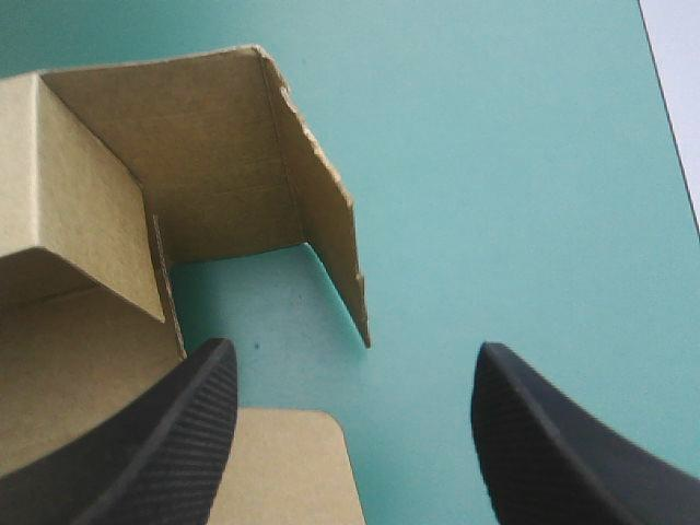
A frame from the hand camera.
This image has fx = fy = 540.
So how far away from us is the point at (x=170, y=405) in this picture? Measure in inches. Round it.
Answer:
Around 3 inches.
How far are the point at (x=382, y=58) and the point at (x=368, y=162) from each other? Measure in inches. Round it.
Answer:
I'd say 4 inches.
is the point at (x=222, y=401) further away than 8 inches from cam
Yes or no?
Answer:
no
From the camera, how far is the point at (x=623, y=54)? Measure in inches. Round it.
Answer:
It's roughly 19 inches from the lens.
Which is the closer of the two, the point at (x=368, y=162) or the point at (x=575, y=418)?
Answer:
The point at (x=575, y=418) is closer.
